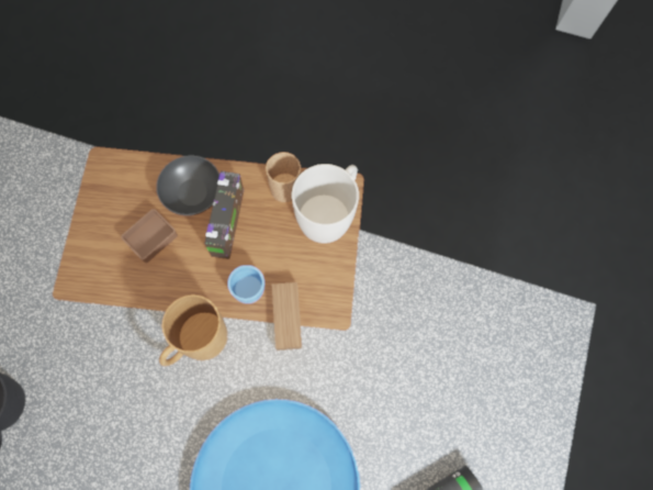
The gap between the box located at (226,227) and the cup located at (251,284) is 3.1 centimeters.
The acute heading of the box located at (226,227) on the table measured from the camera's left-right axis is 82 degrees.
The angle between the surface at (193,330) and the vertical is 90 degrees.
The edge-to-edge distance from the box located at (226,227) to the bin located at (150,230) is 6.2 centimeters.
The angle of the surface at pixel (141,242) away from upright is 90 degrees.
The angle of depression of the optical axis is 72 degrees.
